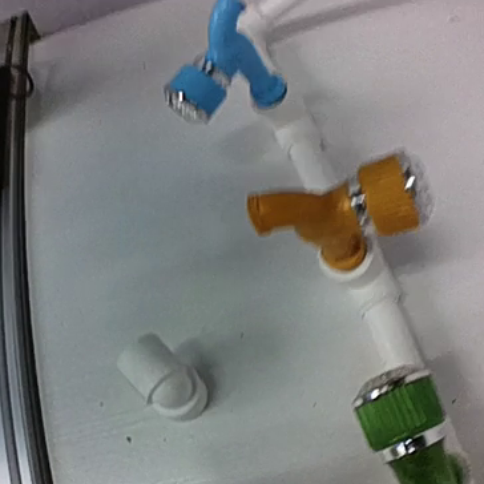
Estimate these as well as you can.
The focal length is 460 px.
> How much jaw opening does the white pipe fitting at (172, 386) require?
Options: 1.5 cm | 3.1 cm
3.1 cm
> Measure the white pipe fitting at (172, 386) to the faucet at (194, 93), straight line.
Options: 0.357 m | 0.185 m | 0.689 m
0.185 m
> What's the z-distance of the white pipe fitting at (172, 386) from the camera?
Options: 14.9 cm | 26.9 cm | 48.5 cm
26.9 cm
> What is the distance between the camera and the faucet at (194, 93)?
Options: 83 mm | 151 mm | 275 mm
275 mm
